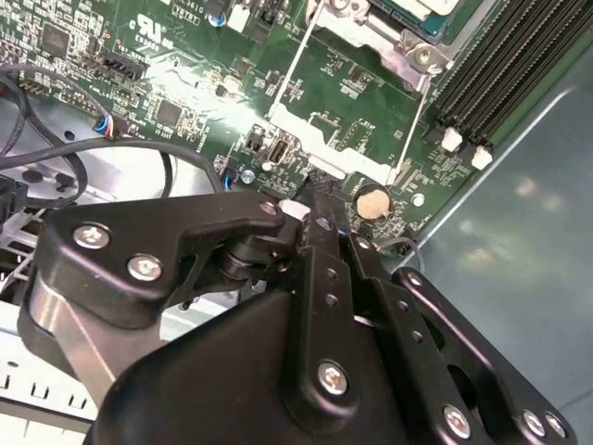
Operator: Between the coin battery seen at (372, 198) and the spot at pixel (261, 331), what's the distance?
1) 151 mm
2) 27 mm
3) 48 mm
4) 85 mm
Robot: 1
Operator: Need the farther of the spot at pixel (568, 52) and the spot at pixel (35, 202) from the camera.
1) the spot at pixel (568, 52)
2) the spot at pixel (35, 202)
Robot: 2
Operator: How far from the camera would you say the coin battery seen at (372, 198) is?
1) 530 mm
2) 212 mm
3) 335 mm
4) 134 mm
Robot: 2
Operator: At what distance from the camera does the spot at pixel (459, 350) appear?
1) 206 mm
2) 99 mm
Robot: 2
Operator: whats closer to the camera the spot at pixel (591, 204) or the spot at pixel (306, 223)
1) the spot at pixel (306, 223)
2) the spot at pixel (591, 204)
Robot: 1
